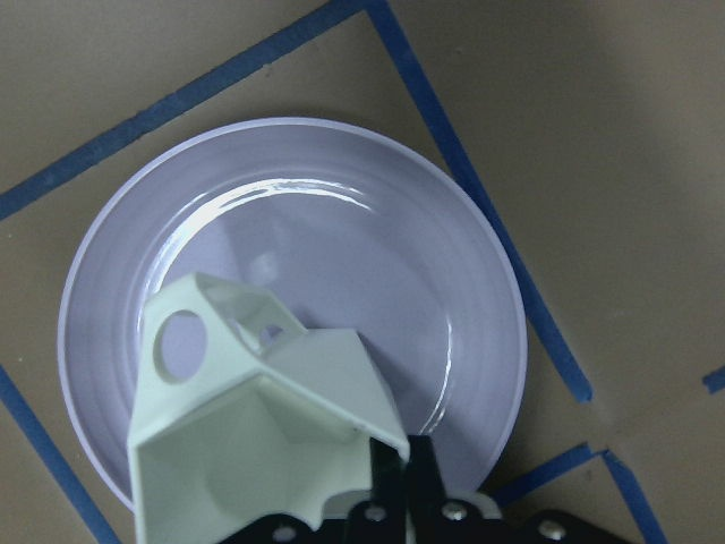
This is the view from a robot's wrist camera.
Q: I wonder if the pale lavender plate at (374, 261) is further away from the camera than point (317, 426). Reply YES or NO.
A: YES
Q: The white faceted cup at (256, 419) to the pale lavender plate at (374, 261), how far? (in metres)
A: About 0.089 metres, straight-line.
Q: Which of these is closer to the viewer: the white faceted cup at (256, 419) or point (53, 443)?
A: Going with the white faceted cup at (256, 419).
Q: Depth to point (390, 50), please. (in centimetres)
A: 23.1 centimetres, roughly.
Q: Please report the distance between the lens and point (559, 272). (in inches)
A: It's roughly 9.7 inches from the lens.
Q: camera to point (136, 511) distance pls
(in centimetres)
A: Maybe 15.1 centimetres.
